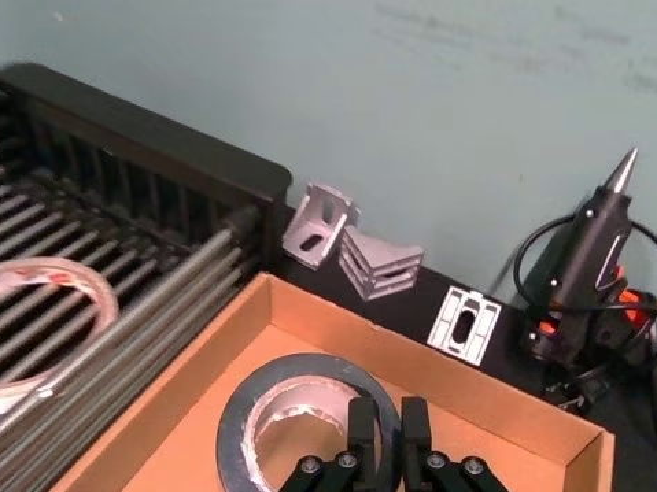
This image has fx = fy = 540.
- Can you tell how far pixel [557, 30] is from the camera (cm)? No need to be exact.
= 27
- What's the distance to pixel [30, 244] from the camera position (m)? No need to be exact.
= 0.36
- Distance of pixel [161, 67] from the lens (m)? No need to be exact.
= 0.43
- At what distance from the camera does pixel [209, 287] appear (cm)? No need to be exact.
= 28
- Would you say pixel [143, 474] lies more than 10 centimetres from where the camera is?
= Yes.
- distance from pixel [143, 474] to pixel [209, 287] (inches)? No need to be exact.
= 4
